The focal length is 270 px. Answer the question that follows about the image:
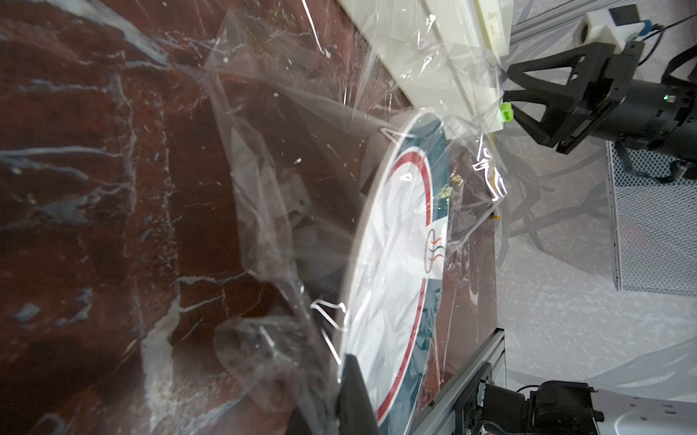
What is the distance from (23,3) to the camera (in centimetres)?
7.6

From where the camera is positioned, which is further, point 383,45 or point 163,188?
point 383,45

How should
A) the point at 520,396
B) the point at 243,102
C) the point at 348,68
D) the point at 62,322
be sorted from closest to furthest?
the point at 62,322, the point at 243,102, the point at 348,68, the point at 520,396

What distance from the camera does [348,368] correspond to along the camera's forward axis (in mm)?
86

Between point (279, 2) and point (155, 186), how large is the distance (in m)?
0.13

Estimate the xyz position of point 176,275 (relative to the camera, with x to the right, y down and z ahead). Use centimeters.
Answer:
(-7.1, 2.2, 10.6)

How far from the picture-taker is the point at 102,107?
0.293 feet

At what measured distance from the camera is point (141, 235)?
97 mm

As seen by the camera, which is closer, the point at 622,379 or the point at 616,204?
the point at 616,204

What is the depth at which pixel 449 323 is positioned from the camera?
14.76 inches

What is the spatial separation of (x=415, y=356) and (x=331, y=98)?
187 mm

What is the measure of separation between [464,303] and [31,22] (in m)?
0.50

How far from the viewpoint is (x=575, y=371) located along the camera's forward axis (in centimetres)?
62.6

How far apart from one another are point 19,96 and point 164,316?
0.08m

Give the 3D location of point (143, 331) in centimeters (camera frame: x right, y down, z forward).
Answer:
(-7.7, 4.0, 9.6)

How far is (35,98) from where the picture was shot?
0.251ft

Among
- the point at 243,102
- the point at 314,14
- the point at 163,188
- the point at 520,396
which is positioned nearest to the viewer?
the point at 163,188

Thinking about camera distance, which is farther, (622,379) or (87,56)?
(622,379)

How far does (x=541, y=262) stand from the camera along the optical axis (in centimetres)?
67.9

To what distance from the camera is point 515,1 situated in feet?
2.21

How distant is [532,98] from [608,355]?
0.59 m

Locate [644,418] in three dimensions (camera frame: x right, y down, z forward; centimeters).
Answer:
(33.6, 21.5, 32.2)

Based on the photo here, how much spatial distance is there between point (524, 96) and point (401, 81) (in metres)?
0.18
